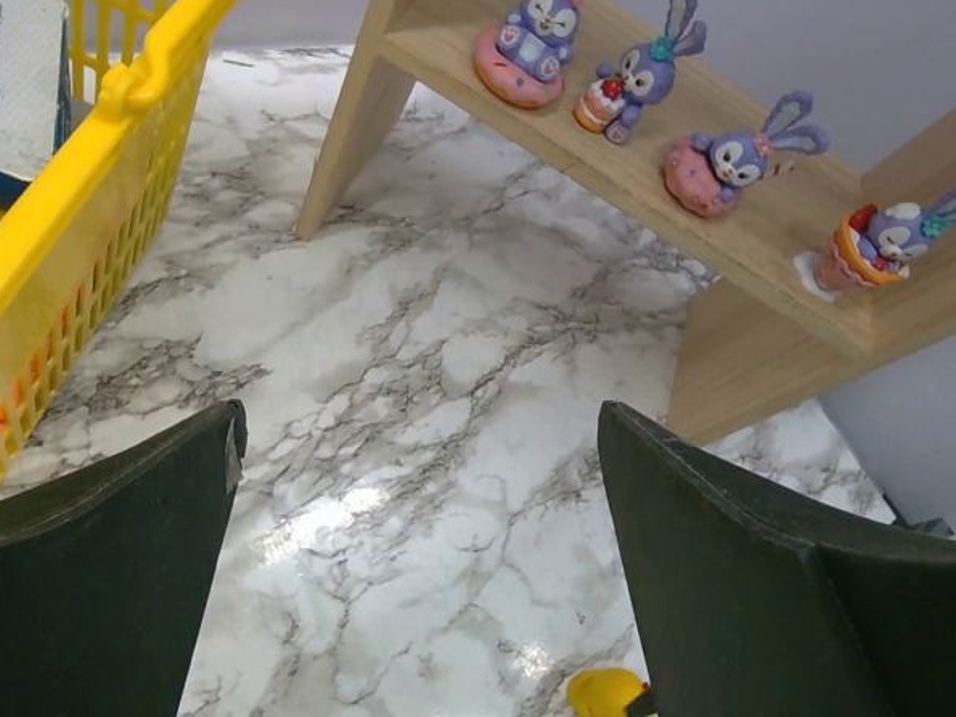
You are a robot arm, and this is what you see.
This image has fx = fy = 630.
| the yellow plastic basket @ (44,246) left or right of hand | left |
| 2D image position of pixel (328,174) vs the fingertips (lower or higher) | higher |
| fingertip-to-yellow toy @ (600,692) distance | 369 mm |
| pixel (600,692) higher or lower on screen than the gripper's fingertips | lower |
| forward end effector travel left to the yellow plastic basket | 85 mm |
